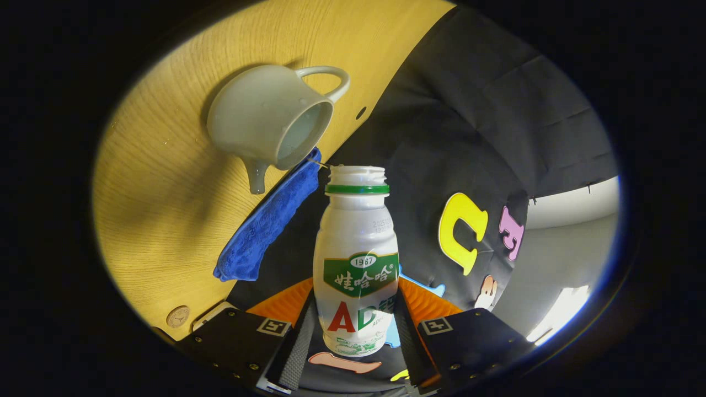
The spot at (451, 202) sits 24.4 inches from the camera.
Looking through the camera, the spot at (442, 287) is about 21.0 inches away.
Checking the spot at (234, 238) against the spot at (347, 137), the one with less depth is the spot at (234, 238).
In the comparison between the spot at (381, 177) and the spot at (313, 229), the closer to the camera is the spot at (381, 177).
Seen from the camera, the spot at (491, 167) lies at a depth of 24.6 inches.
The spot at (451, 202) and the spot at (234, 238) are 27.8 inches apart.
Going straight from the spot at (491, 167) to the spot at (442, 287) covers 25.2 inches.
